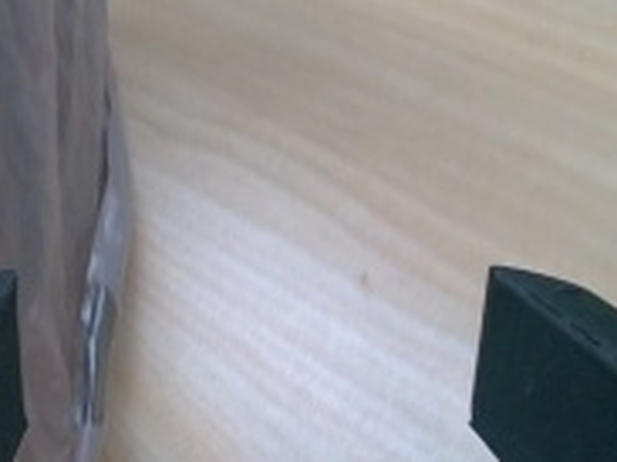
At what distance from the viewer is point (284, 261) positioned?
22.4 centimetres

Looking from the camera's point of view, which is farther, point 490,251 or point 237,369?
point 490,251

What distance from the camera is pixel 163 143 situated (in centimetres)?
26.3

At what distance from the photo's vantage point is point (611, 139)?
0.867ft

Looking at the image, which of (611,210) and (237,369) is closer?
(237,369)

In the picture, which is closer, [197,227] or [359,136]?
[197,227]

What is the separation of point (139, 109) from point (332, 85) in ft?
0.242

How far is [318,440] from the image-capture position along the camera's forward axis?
0.183 metres

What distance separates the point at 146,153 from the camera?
0.259m

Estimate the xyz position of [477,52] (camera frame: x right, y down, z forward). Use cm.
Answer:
(6.3, -6.9, 30.2)

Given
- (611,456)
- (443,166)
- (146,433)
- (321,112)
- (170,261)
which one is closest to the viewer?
(611,456)

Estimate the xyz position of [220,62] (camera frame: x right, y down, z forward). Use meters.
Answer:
(-0.037, -0.068, 0.300)

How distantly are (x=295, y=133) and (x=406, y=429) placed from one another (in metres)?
0.121

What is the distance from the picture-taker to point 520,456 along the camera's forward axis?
9.5cm

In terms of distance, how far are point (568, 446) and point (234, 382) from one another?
0.119m

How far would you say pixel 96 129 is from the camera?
23.5cm

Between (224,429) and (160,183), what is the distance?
0.319 ft

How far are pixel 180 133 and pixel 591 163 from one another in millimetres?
138

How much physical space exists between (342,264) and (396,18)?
0.140 meters

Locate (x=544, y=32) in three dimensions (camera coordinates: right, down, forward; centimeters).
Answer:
(9.0, -7.8, 31.1)

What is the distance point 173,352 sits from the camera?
0.200m

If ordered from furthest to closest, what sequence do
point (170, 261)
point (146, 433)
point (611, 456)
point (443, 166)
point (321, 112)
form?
1. point (321, 112)
2. point (443, 166)
3. point (170, 261)
4. point (146, 433)
5. point (611, 456)

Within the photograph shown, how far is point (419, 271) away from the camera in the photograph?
222mm
